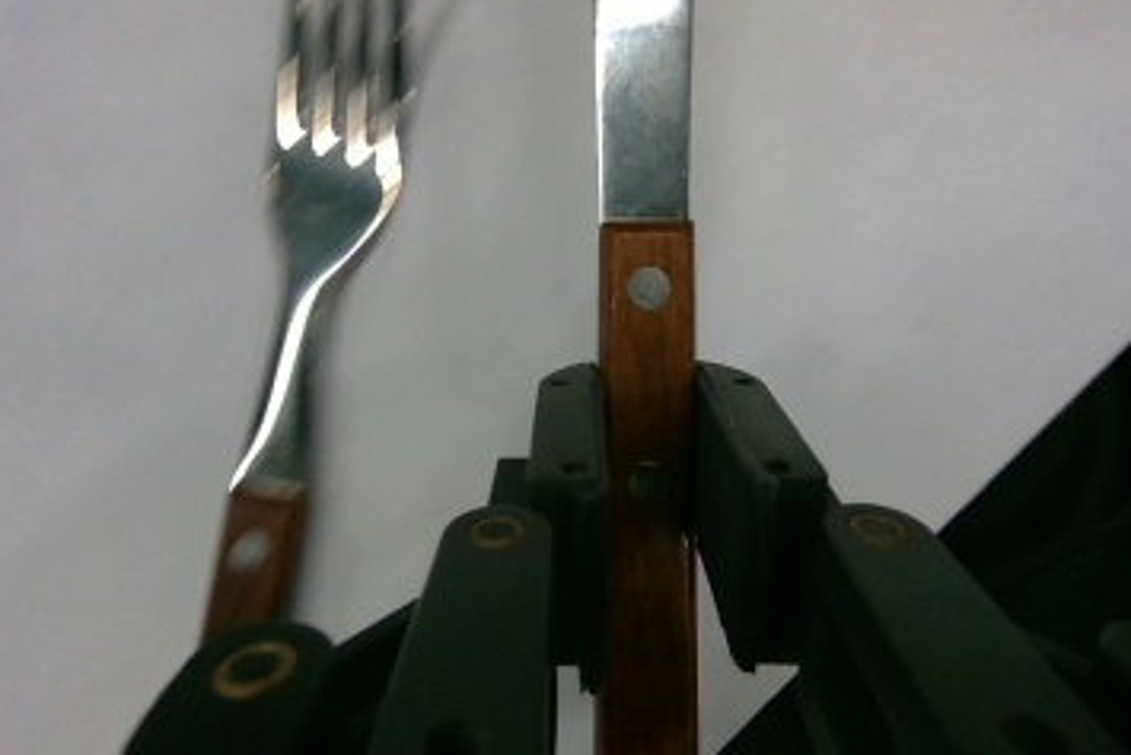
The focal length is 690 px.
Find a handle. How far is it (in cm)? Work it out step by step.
Pixel: (262, 520)
Edges: (216, 559), (291, 574)
Apparent size = sqrt((291 - 216)^2 + (574 - 559)^2) = 76 px
Real size ≈ 1.4 cm
Depth = focal length * real size / apparent size = 690 * 1.4 / 76 = 12.7 cm
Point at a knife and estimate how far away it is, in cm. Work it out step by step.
Pixel: (632, 387)
Edges: (600, 372), (692, 372)
Apparent size = 692 - 600 = 92 px
Real size ≈ 1.2 cm
Depth = focal length * real size / apparent size = 690 * 1.2 / 92 = 9.0 cm
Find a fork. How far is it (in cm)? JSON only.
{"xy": [332, 176], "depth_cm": 13.1}
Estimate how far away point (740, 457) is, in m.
0.072
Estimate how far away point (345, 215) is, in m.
0.131
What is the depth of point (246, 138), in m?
0.130
